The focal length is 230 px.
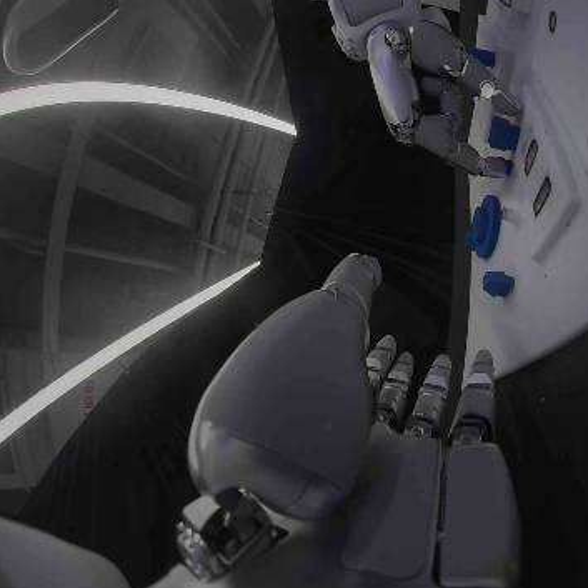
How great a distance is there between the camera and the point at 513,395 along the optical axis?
10.5 cm

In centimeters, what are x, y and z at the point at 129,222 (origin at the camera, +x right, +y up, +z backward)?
(-162.3, 52.8, -186.3)

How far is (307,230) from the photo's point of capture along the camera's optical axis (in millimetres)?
1352

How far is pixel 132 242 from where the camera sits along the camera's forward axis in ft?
6.380

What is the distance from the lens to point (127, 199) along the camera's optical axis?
1649 mm

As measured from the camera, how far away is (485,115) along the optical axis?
17.8 centimetres

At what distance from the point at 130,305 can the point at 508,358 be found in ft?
9.229

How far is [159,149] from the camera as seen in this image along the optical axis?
6.178 feet

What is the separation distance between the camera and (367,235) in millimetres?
1174

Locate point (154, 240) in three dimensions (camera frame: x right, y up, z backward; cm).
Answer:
(-148.4, 42.7, -213.4)

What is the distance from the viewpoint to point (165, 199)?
195.1 centimetres

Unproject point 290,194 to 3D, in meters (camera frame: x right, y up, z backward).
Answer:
(-0.028, 0.525, -1.432)

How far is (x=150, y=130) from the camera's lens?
68.80 inches

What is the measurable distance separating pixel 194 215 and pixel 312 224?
1.539 meters

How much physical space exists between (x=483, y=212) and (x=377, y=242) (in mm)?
976

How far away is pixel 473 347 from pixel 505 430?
0.330 ft
